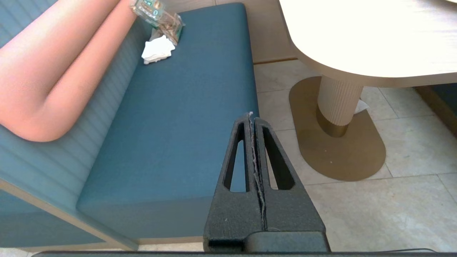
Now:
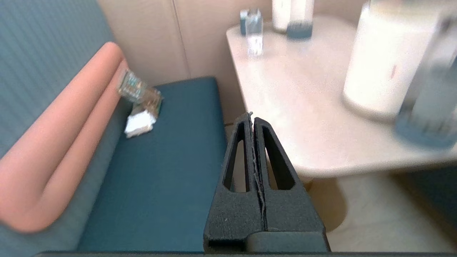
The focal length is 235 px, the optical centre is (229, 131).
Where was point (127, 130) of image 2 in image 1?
[144, 56]
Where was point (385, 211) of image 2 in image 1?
[432, 163]
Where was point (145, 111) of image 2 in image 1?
[164, 36]
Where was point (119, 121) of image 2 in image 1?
[135, 46]
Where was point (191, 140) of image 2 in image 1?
[213, 67]
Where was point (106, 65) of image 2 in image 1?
out of view
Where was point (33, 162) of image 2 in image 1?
[29, 65]
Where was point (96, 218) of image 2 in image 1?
[110, 142]
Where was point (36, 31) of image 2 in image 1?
out of view
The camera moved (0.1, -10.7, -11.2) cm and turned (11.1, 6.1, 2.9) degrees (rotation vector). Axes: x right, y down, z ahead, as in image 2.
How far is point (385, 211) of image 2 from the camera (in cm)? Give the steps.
Same point in image 1: (432, 163)
Lens distortion: small
Without the rotation = (432, 163) rotated by (-11.1, -6.1, -2.9) degrees = (401, 197)
Disparity in x = 401 - 385 = 16 px
Pixels from centre = 401 - 229 = 172 px
Depth = (focal length × move right - pixels from centre × move ahead) / disparity = (235 × 0.1 - 172 × (-11.2)) / 16 = (23.5 - (-1926.4)) / 16 = 1949.9 / 16 = 121.9 cm
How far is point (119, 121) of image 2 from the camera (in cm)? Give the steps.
Same point in image 1: (135, 46)
Lens distortion: small
Without the rotation = (135, 46) rotated by (-11.1, -6.1, -2.9) degrees = (107, 97)
Disparity in y = 97 - 121 = -24 px
Pixels from centre = 97 - 131 = -34 px
Depth = (focal length × move down - pixels from centre × move ahead) / disparity = (235 × (-10.7) - (-34) × (-11.2)) / (-24) = (-2514.5 - 380.8) / (-24) = -2895.3 / (-24) = 120.6 cm
